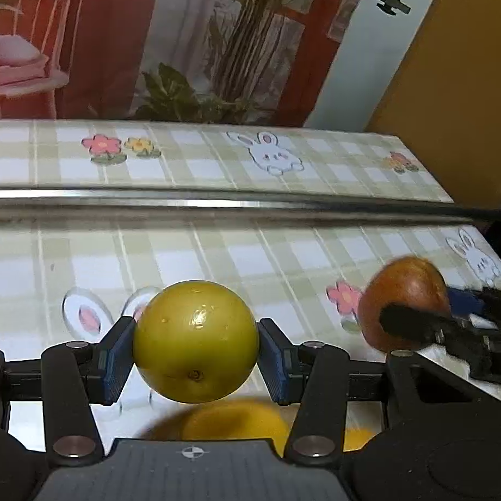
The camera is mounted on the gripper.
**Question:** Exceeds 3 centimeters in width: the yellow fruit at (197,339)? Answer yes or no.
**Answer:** Yes.

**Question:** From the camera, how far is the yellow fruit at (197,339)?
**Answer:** 13.1 centimeters.

